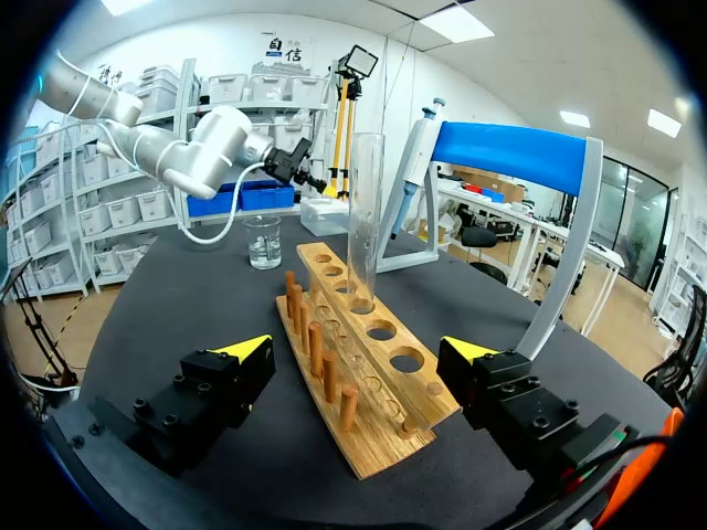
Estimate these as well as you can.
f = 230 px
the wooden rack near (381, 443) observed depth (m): 0.13
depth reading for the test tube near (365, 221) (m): 0.15
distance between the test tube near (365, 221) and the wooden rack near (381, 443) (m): 0.17
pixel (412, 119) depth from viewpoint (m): 2.53
